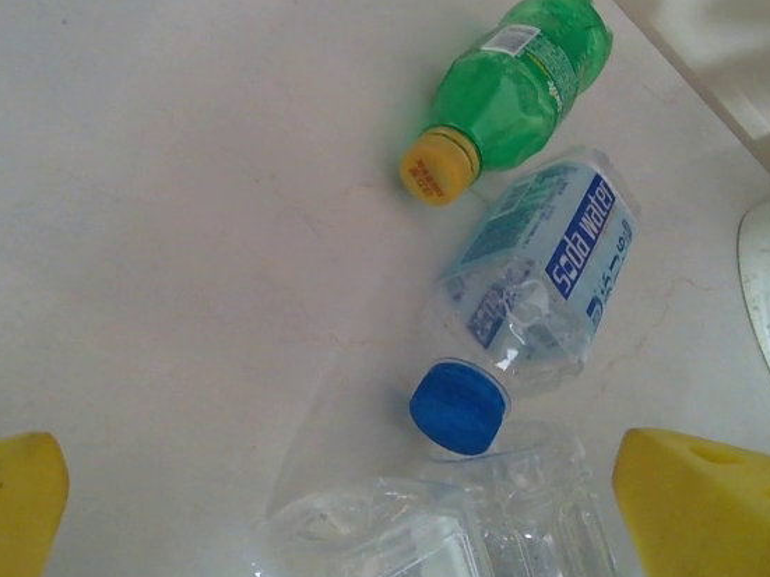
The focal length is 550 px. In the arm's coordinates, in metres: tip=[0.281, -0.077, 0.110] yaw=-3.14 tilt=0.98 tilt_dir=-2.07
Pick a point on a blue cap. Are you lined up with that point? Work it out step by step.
Blue cap: pixel (457, 405)
Where the gripper would land if lowered straight down: (158, 462)
Error right in the picture ≈ 0.088 m
Error up in the picture ≈ 0.018 m
Picture right, in the arm's axes = (cos(yaw), sin(yaw)) = (cos(-3.14), sin(-3.14)) = (-1.000, -0.002)
Picture up, in the arm's axes = (-sin(yaw), cos(yaw)) = (0.002, -1.000)
Move = error right × picture right + error up × picture up = 0.088 × (-1.000, -0.002) + 0.018 × (0.002, -1.000) = (-0.088, -0.018) m
Target = tip + move = (0.281, -0.077) + (-0.088, -0.018) = (0.193, -0.095) m
Distance to move = √((-0.088)² + (-0.018)²) = 0.090 m
Lined up (within 0.02 m)? 0.090 ≥ 0.02, so no
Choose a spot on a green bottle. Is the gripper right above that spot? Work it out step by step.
Green bottle: pixel (510, 88)
Where the gripper would land if lowered straight down: (158, 462)
Error right in the picture ≈ 0.121 m
Error up in the picture ≈ 0.153 m
Picture right, in the arm's axes = (cos(yaw), sin(yaw)) = (cos(-3.14), sin(-3.14)) = (-1.000, -0.002)
Picture up, in the arm's axes = (-sin(yaw), cos(yaw)) = (0.002, -1.000)
Move = error right × picture right + error up × picture up = 0.121 × (-1.000, -0.002) + 0.153 × (0.002, -1.000) = (-0.121, -0.153) m
Target = tip + move = (0.281, -0.077) + (-0.121, -0.153) = (0.160, -0.230) m
Distance to move = √((-0.121)² + (-0.153)²) = 0.195 m
Lined up (within 0.02 m)? 0.195 ≥ 0.02, so no
